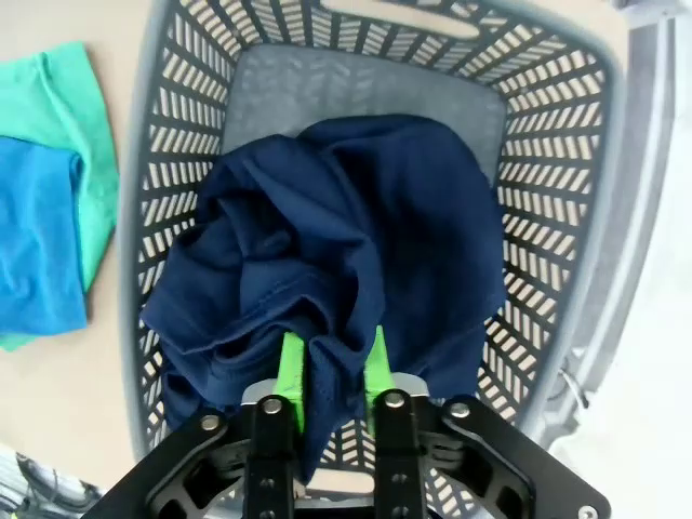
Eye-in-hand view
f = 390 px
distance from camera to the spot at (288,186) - 17.8 cm
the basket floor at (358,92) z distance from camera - 25.5 cm
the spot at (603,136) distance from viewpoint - 15.7 cm
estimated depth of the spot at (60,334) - 29.6 cm
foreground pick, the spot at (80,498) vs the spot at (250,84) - The spot at (250,84)
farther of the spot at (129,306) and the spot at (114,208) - The spot at (114,208)
